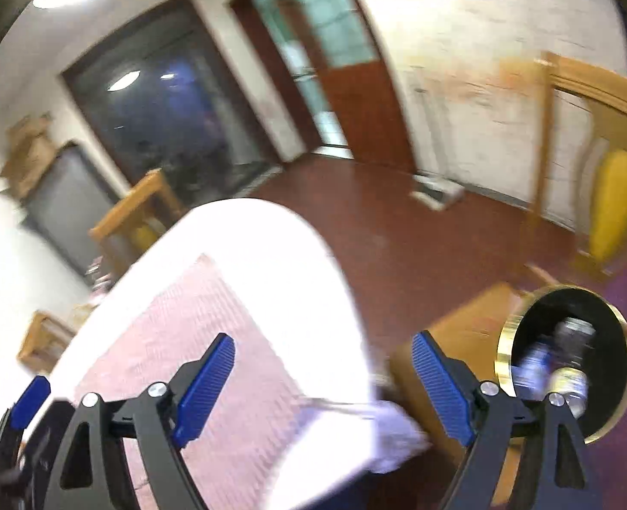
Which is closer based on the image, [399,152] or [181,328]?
[181,328]

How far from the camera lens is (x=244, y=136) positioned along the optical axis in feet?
8.979

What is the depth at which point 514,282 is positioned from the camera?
0.547m

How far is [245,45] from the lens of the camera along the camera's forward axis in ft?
6.651

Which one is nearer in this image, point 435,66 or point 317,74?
point 435,66

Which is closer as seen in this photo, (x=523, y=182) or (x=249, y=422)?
(x=249, y=422)

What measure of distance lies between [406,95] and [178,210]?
1.384 metres

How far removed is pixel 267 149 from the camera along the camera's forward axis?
2788mm

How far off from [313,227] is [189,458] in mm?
1681

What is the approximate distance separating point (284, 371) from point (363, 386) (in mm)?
87

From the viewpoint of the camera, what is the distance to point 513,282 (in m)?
0.551

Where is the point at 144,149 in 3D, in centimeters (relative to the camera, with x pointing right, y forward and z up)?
(-174.2, 212.8, 109.3)

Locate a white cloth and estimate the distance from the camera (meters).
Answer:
[252,238], 0.478 meters

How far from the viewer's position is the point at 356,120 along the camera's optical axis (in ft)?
6.060

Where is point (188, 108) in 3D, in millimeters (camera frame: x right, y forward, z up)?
(-1325, 2237, 1545)

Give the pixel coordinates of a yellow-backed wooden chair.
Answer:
[613,204]

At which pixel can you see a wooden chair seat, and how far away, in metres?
(463, 329), 0.537 metres

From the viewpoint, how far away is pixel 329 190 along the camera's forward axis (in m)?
2.121

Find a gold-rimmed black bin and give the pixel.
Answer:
[613, 393]

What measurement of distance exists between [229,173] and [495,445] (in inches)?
124.43

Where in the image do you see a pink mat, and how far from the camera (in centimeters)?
(201, 333), 35.3 centimeters

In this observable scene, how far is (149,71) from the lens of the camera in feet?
5.817
